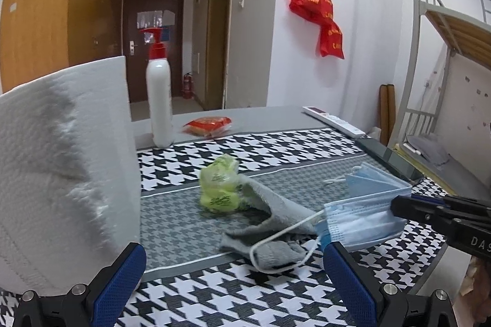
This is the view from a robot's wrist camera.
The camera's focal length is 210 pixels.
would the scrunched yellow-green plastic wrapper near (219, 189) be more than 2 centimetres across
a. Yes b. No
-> a
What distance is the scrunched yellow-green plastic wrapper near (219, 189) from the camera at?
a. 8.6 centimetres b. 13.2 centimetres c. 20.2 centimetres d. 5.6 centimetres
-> c
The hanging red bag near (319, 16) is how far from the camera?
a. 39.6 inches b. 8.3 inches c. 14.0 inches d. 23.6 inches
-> a
